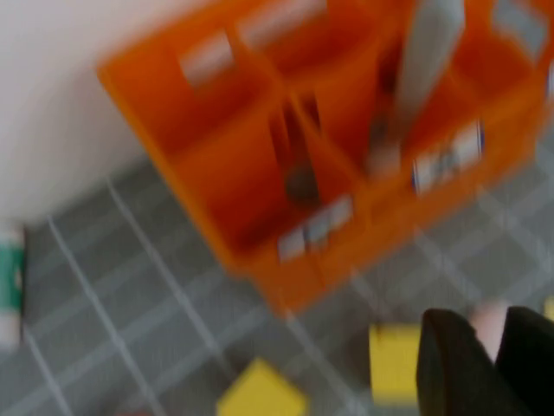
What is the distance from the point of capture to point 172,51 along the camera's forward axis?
0.325 meters

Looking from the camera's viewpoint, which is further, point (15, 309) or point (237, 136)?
point (15, 309)

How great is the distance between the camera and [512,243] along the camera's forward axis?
32.6 cm

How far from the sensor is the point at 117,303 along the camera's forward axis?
35.8 cm

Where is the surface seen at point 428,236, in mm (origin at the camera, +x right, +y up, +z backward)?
(99, -13, -337)

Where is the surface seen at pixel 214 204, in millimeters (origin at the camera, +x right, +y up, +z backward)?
(-38, 7, -334)

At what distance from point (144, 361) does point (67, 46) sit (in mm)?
201

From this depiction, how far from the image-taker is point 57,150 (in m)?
0.376

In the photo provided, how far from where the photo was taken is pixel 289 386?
31.8cm

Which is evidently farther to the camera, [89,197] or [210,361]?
[89,197]

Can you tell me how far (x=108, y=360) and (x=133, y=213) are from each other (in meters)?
0.102

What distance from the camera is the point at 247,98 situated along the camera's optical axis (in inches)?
13.80

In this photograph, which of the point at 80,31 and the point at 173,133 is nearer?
the point at 80,31

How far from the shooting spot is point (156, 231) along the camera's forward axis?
1.218 feet

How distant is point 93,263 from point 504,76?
0.979ft

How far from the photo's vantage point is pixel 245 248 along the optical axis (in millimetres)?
356

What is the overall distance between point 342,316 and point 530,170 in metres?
0.154

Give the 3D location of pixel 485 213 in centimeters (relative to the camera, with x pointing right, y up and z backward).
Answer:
(13.5, 0.1, -33.6)

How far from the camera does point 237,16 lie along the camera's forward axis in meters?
0.331

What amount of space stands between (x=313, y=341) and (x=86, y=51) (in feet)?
0.740

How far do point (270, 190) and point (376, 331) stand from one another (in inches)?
4.51
